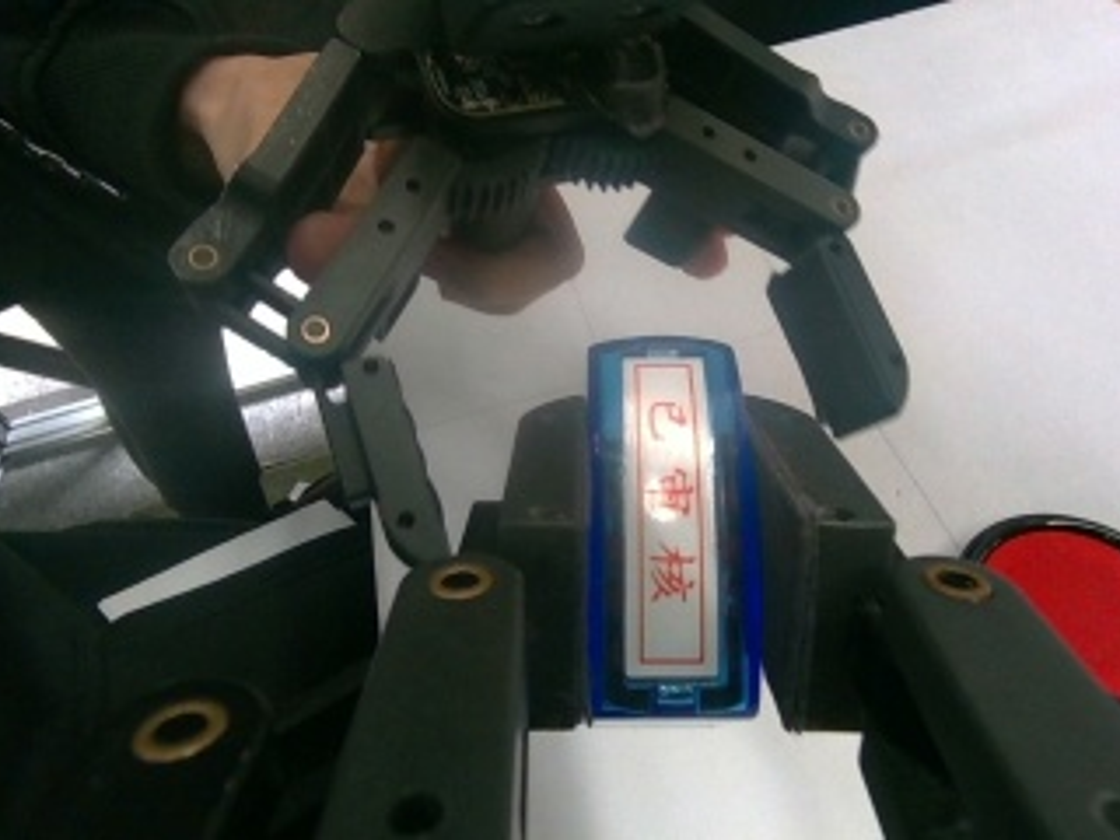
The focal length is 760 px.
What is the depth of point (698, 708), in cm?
8.6
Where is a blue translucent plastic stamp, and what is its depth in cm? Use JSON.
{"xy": [673, 516], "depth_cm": 9.0}
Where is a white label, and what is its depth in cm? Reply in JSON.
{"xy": [670, 432], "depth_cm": 9.4}
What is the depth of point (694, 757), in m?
0.23
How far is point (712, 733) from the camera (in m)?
0.23
